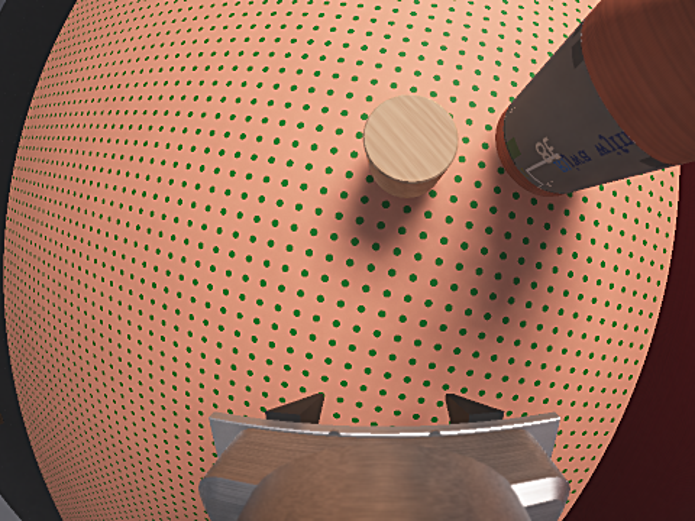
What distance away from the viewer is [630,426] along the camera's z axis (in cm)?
36.0

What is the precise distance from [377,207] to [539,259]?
0.100 m

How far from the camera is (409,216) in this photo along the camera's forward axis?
0.174 m

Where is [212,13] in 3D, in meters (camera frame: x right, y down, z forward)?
(-0.110, -0.189, 0.183)

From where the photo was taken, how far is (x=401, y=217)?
6.86 inches

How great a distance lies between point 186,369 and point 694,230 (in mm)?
712

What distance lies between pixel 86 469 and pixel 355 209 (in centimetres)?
42.9

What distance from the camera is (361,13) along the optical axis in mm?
169

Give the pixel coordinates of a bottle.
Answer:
(647, 89)

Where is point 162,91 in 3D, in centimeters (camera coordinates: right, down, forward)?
(-14.1, -12.4, 19.2)

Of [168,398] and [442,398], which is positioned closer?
[442,398]

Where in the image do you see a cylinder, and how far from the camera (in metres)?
(409, 145), 0.127 metres

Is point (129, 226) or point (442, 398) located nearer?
point (442, 398)

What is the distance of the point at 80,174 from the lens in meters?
0.208

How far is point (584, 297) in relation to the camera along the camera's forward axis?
0.161 metres

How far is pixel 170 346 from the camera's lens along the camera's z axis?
0.658ft

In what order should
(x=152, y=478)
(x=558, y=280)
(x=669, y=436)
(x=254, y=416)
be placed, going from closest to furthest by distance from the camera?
(x=558, y=280) → (x=254, y=416) → (x=152, y=478) → (x=669, y=436)

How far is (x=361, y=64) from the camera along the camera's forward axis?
17.2 centimetres

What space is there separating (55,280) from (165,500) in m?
0.232
